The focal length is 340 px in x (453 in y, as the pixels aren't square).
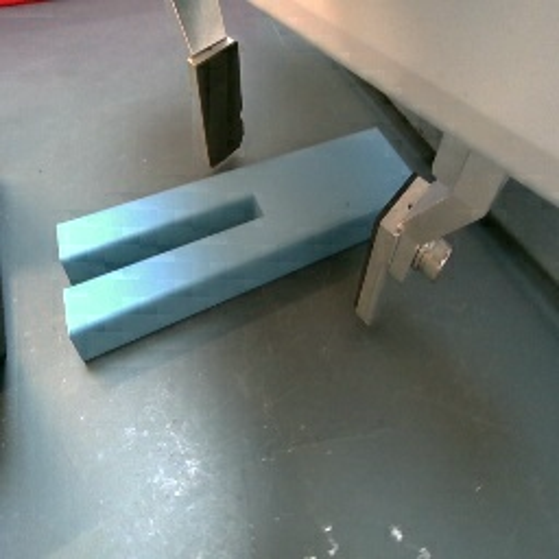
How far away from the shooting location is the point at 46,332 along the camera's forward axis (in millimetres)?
123

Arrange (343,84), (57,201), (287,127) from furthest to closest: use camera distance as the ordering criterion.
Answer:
1. (343,84)
2. (287,127)
3. (57,201)

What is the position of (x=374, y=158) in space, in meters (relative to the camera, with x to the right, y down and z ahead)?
(0.048, -0.043, 0.162)

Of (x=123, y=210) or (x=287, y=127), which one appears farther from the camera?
(x=287, y=127)

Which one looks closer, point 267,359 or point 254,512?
point 254,512

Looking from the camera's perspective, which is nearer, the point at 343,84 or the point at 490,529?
the point at 490,529

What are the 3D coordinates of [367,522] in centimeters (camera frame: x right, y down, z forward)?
(2.9, 5.5, 10.2)

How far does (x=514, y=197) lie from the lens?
0.514 feet

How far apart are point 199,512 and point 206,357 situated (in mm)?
39

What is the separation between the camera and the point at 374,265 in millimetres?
122

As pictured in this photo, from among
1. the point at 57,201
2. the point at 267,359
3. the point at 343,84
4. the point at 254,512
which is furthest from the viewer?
the point at 343,84

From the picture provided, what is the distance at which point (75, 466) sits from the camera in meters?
0.103

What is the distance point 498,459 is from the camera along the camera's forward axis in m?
0.114

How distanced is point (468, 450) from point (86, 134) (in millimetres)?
202

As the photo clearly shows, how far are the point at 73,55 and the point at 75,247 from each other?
141mm

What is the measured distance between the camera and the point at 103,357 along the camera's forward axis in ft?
0.394

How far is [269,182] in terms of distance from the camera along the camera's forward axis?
148 mm

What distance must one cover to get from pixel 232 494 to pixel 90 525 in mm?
40

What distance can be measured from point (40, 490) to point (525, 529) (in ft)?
0.483

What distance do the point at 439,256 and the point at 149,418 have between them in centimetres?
10.3

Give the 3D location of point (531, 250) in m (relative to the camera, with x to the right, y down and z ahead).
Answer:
(0.115, -0.010, 0.150)

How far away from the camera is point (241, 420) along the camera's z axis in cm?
11.4

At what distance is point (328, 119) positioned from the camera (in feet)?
0.657
